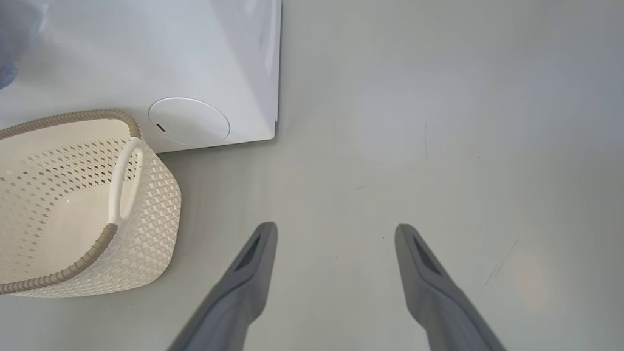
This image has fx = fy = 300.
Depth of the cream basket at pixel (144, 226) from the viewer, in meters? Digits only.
0.352

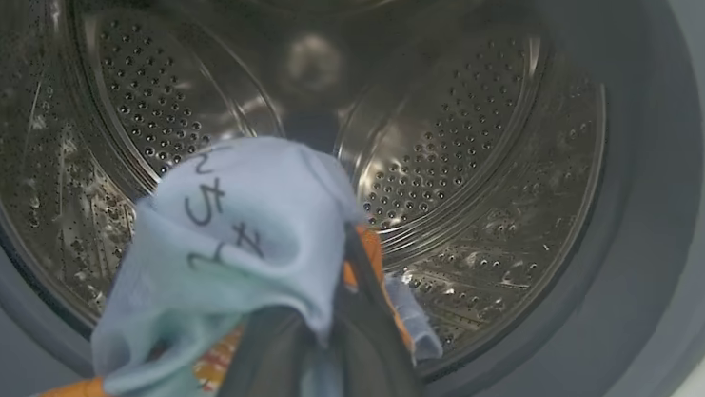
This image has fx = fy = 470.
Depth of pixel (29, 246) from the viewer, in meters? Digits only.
0.251

